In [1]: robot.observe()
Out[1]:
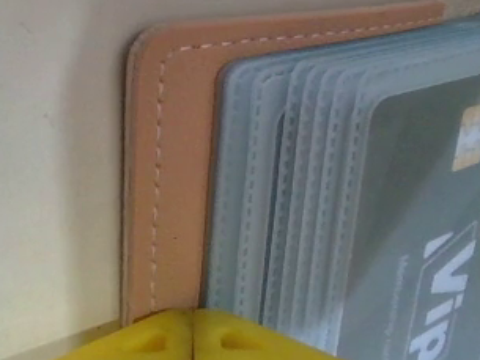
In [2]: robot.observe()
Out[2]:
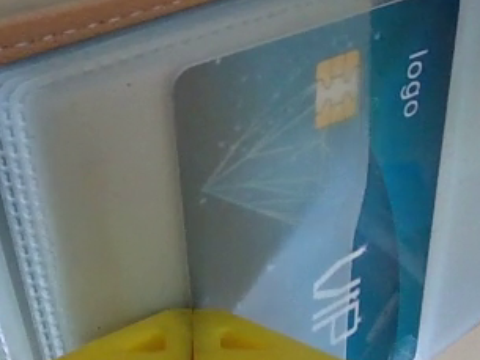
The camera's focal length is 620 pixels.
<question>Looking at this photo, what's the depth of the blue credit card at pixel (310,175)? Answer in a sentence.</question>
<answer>Seen from the camera, the blue credit card at pixel (310,175) lies at a depth of 9.6 cm.</answer>
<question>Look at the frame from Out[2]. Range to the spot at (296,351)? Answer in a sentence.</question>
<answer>The spot at (296,351) is at a depth of 7.9 cm.</answer>
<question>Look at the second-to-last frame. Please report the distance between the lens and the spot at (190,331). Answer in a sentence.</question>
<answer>The spot at (190,331) sits 8.5 cm from the camera.</answer>
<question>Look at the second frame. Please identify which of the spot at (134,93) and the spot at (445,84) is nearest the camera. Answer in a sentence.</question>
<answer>Of the spot at (134,93) and the spot at (445,84), the one in front from the camera's view is the spot at (134,93).</answer>
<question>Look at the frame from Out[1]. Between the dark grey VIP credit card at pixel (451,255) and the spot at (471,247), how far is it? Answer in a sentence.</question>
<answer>The vector from the spot at (471,247) to the dark grey VIP credit card at pixel (451,255) has a length of 0.6 cm.</answer>
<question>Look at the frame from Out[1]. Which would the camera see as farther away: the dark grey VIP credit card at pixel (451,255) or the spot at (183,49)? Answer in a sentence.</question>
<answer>From the camera's viewpoint, the farther of the dark grey VIP credit card at pixel (451,255) and the spot at (183,49) is the dark grey VIP credit card at pixel (451,255).</answer>
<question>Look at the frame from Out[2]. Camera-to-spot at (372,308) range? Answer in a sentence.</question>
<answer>As far as I can tell, the spot at (372,308) is 12.2 cm from the camera.</answer>
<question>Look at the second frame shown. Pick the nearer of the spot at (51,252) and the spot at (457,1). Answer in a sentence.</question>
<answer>Between the spot at (51,252) and the spot at (457,1), the one more in the foreground is the spot at (51,252).</answer>
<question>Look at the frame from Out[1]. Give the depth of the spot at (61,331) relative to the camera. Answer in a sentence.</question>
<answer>Measured from the camera, the spot at (61,331) is 8.1 cm away.</answer>
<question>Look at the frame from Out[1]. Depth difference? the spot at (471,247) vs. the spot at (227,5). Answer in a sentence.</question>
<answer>The spot at (471,247) sits deeper in the scene than the spot at (227,5), by 3.6 cm.</answer>
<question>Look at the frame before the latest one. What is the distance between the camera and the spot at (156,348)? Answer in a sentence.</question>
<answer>From the lens, the spot at (156,348) is about 8.1 cm away.</answer>
